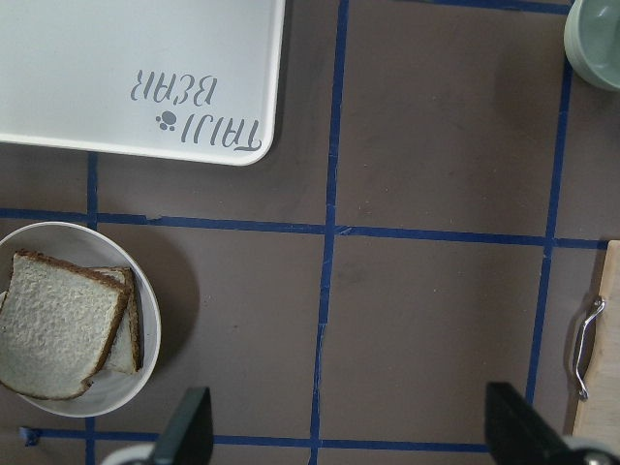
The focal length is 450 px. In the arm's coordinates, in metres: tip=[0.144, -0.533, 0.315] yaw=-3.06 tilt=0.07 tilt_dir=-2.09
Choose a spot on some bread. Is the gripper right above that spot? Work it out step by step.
Bread: pixel (61, 314)
Where the gripper would land: (312, 271)
Offset right in the picture ≈ -0.250 m
Offset up in the picture ≈ -0.033 m
Picture right, in the arm's axes = (cos(yaw), sin(yaw)) = (cos(-3.06), sin(-3.06)) = (-0.997, -0.082)
Picture up, in the arm's axes = (-sin(yaw), cos(yaw)) = (0.082, -0.997)
Move = offset right × picture right + offset up × picture up = -0.250 × (-0.997, -0.082) + (-0.033) × (0.082, -0.997) = (0.247, 0.053) m
New position = tip + move = (0.144, -0.533) + (0.247, 0.053) = (0.391, -0.480) m
Distance to move = √(0.247² + 0.053²) = 0.253 m
Lined up (within 0.02 m)? 0.253 ≥ 0.02, so no
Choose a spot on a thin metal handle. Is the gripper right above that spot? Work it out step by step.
Thin metal handle: pixel (599, 302)
Where the gripper would land: (312, 271)
Offset right in the picture ≈ 0.312 m
Offset up in the picture ≈ -0.042 m
Picture right, in the arm's axes = (cos(yaw), sin(yaw)) = (cos(-3.06), sin(-3.06)) = (-0.997, -0.082)
Picture up, in the arm's axes = (-sin(yaw), cos(yaw)) = (0.082, -0.997)
Move = offset right × picture right + offset up × picture up = 0.312 × (-0.997, -0.082) + (-0.042) × (0.082, -0.997) = (-0.315, 0.016) m
New position = tip + move = (0.144, -0.533) + (-0.315, 0.016) = (-0.171, -0.517) m
Distance to move = √((-0.315)² + 0.016²) = 0.315 m
Lined up (within 0.02 m)? 0.315 ≥ 0.02, so no
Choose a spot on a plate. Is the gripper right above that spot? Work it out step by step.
Plate: pixel (76, 244)
Where the gripper would land: (312, 271)
Offset right in the picture ≈ -0.240 m
Offset up in the picture ≈ 0.036 m
Picture right, in the arm's axes = (cos(yaw), sin(yaw)) = (cos(-3.06), sin(-3.06)) = (-0.997, -0.082)
Picture up, in the arm's axes = (-sin(yaw), cos(yaw)) = (0.082, -0.997)
Move = offset right × picture right + offset up × picture up = -0.240 × (-0.997, -0.082) + 0.036 × (0.082, -0.997) = (0.242, -0.016) m
New position = tip + move = (0.144, -0.533) + (0.242, -0.016) = (0.386, -0.549) m
Distance to move = √(0.242² + (-0.016)²) = 0.243 m
Lined up (within 0.02 m)? 0.243 ≥ 0.02, so no
